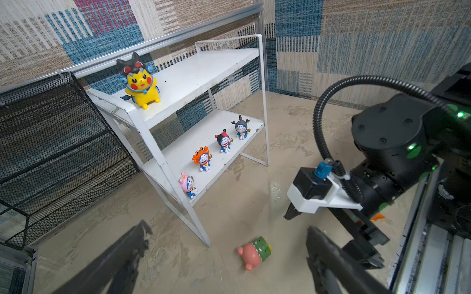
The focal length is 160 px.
Q: What's the real length of the pink-and-green toy located at (255, 251), longest dimension? Roughly is fine.
A: That's around 6 cm.
Q: Work out how far the pink-and-green toy located at (255, 251) is from the camera's viewpoint. Roughly is fine.
A: Depth: 34 cm.
Q: How much is the distance from the pink-and-green toy located at (255, 251) to the black-hooded toy located at (241, 125)? Roughly is fine.
A: It comes to 26 cm.
